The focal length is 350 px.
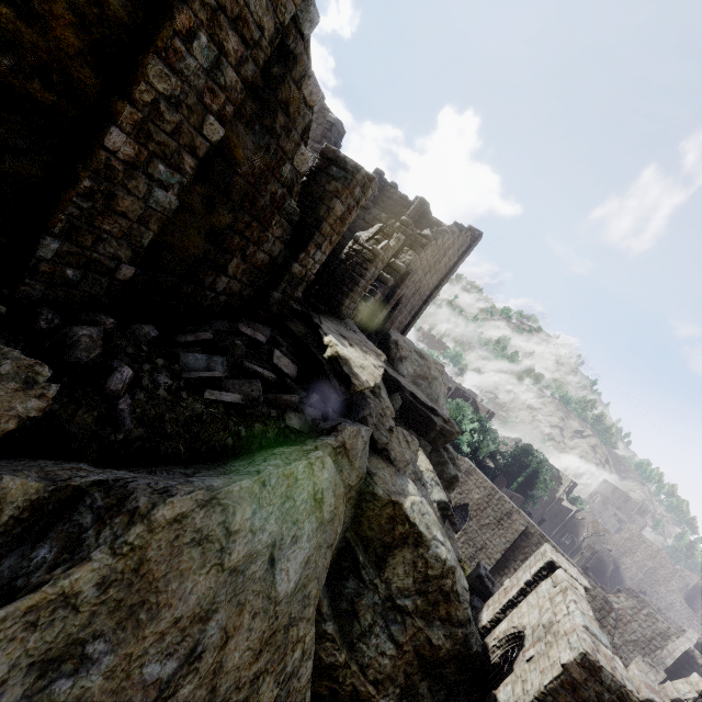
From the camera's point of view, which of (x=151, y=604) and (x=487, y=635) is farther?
(x=487, y=635)

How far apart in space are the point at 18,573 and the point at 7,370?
1761mm

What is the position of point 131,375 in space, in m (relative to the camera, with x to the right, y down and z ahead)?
(-3.29, 0.37, 5.26)

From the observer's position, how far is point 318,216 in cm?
941

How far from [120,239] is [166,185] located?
108 cm

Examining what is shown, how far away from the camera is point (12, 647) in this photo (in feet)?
9.23

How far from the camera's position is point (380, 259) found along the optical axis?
14047 mm

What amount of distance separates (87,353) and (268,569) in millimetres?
4076

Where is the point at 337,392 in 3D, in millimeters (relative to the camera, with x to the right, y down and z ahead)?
(-363, 1089, 9297)

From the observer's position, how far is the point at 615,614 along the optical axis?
895 inches

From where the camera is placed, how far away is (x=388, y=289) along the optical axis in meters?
18.5

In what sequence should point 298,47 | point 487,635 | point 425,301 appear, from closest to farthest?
point 298,47
point 487,635
point 425,301

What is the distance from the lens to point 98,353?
4992 mm

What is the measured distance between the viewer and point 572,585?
11.1m

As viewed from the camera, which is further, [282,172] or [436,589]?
[436,589]

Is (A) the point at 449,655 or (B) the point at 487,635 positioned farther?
(B) the point at 487,635

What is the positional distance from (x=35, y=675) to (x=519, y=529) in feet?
106

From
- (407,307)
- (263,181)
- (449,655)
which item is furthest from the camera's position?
(407,307)

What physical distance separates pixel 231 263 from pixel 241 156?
2388 millimetres

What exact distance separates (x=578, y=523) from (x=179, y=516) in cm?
9303

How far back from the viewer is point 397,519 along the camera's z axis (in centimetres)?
899

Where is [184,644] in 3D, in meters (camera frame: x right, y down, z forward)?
(-1.91, 3.38, 4.04)

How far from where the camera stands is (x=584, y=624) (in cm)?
889
